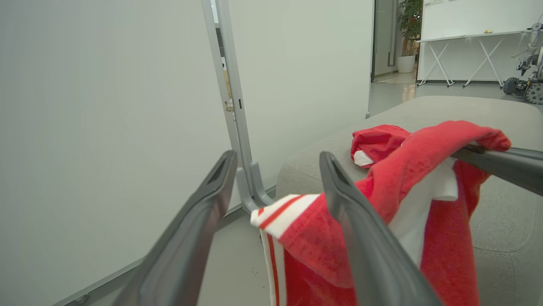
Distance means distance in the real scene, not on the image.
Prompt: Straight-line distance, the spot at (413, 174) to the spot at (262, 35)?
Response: It comes to 78.2 centimetres.

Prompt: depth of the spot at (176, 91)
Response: Approximately 63.0 centimetres.

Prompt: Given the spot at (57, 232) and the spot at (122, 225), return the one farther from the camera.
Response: That would be the spot at (122, 225).

